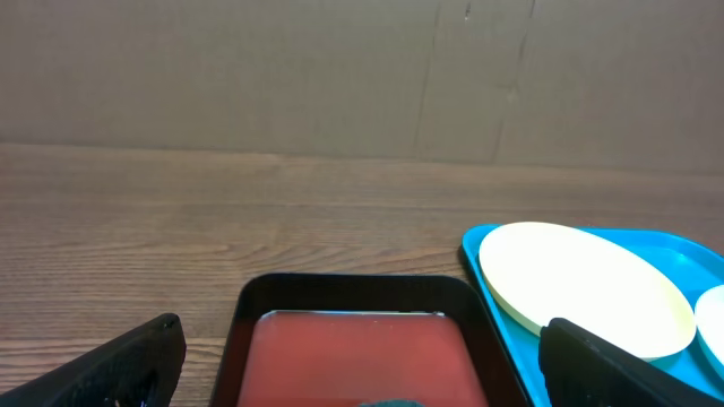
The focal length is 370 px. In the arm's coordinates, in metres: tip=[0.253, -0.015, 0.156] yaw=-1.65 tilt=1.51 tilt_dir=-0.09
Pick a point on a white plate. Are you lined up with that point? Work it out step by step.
White plate: pixel (559, 273)
Spot straight below the gripper: below the picture
Error right in the picture ≈ 0.220 m
Error up in the picture ≈ 0.230 m
Picture right, in the arm's axes = (cos(yaw), sin(yaw)) = (cos(-1.65), sin(-1.65)) = (-0.079, -0.997)
Picture up, in the arm's axes = (-sin(yaw), cos(yaw)) = (0.997, -0.079)
Move = error right × picture right + error up × picture up = 0.220 × (-0.079, -0.997) + 0.230 × (0.997, -0.079) = (0.212, -0.238) m
Target = tip + move = (0.253, -0.015) + (0.212, -0.238) = (0.465, -0.253) m
Length of the move = √(0.212² + (-0.238)²) = 0.319 m
Lined up (within 0.02 m)? 0.319 ≥ 0.02, so no
